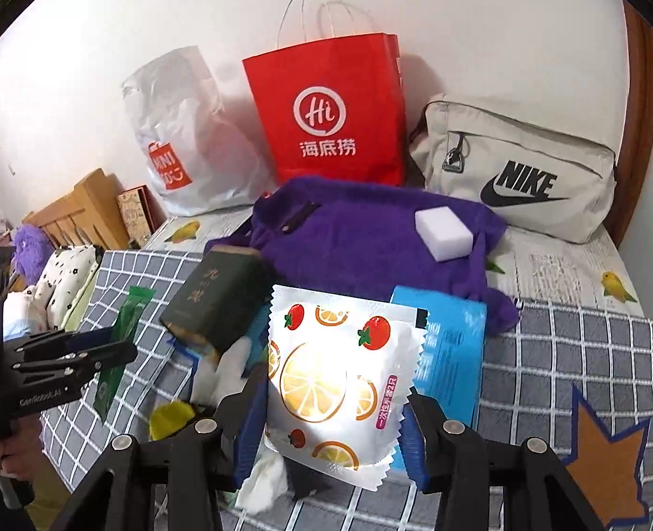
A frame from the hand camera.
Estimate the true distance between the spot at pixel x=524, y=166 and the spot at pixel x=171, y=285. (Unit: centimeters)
54.9
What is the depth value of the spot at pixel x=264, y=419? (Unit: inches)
3.6
